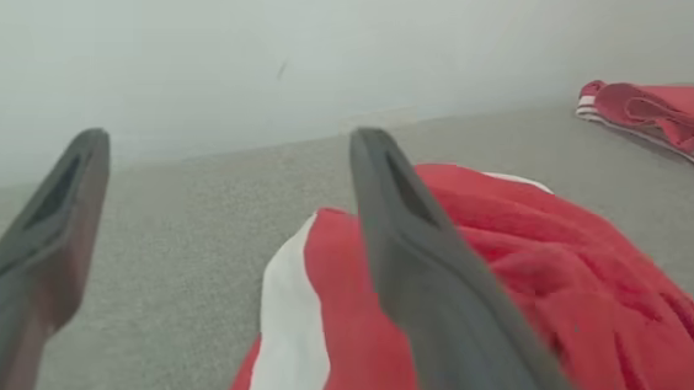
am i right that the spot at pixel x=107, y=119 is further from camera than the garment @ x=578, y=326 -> yes
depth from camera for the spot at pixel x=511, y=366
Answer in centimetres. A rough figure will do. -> 8 centimetres
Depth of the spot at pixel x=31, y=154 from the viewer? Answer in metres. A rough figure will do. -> 0.49 metres
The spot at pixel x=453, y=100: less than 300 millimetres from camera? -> no
